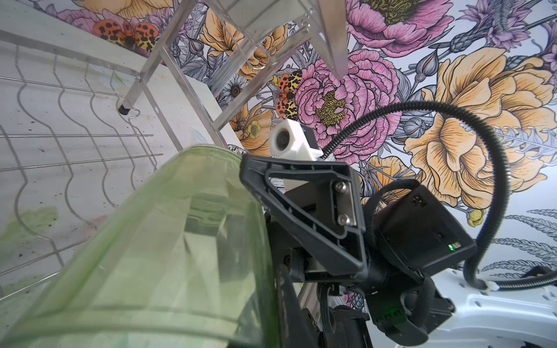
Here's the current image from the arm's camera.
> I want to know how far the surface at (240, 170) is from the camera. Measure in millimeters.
Roughly 100 mm.
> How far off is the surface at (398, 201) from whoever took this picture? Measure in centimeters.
Roughly 17.6 cm.
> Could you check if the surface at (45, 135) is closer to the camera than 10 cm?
no
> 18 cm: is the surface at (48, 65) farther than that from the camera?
yes
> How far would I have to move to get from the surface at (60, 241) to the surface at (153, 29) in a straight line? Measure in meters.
0.530 m
